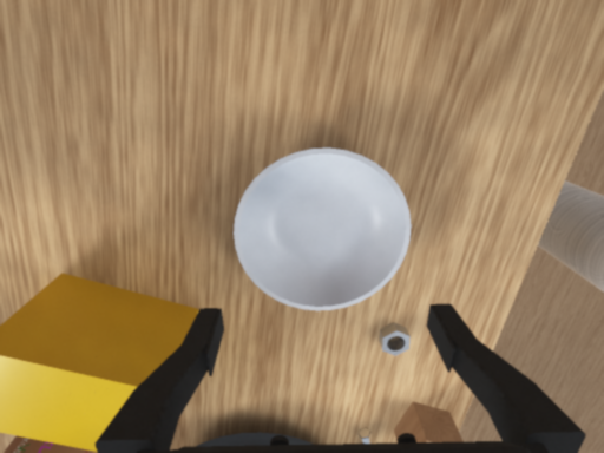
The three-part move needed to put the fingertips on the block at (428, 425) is 0.086 meters right, 0.146 meters down and 0.053 meters forward.
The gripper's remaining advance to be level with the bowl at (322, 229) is 0.075 meters.
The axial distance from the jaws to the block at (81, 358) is 0.012 meters.
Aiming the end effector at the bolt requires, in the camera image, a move down.
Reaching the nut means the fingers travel 0.061 meters right, 0.083 meters down and 0.072 meters forward.
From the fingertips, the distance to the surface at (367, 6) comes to 0.157 meters.
